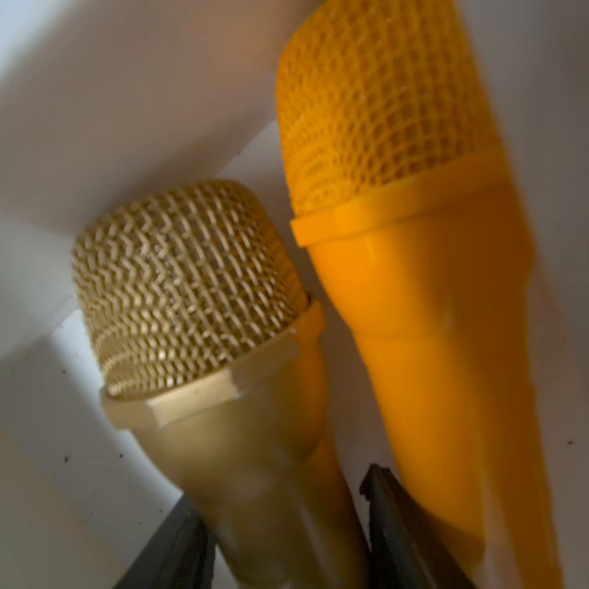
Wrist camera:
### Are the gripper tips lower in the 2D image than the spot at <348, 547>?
no

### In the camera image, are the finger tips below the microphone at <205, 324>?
yes

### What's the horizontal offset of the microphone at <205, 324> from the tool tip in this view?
left 0.022 meters

